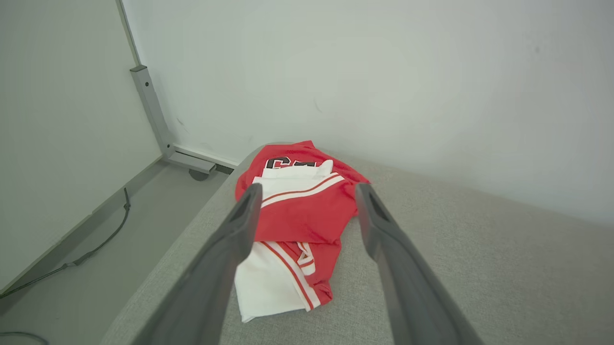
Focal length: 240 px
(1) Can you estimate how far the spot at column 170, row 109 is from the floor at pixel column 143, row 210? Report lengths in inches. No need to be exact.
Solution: 13 in
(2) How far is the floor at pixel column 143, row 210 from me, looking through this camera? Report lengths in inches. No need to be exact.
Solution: 28 in
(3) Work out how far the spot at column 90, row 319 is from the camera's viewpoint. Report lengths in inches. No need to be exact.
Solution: 20 in
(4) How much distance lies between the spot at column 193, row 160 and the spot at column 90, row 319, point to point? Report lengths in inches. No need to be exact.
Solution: 19 in
